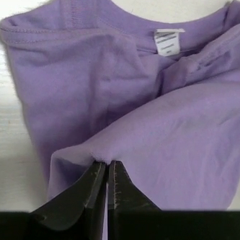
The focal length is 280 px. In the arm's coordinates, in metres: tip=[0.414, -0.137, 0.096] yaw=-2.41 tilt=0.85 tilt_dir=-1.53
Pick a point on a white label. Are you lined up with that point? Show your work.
White label: at (168, 40)
Where the gripper would land, going straight down: (51, 135)
Offset right in the image ≈ 0.115 m
Offset up in the image ≈ 0.070 m
Image right, in the arm's axes = (cos(yaw), sin(yaw)) = (cos(-2.41), sin(-2.41)) = (-0.744, -0.668)
Image up, in the arm's axes = (-sin(yaw), cos(yaw)) = (0.668, -0.744)
Move = offset right × image right + offset up × image up = 0.115 × (-0.744, -0.668) + 0.070 × (0.668, -0.744) = (-0.039, -0.129) m
Target = tip + move = (0.414, -0.137) + (-0.039, -0.129) = (0.375, -0.266) m
Length of the move = √((-0.039)² + (-0.129)²) = 0.135 m
Lined up (within 0.02 m)? 0.135 ≥ 0.02, so no
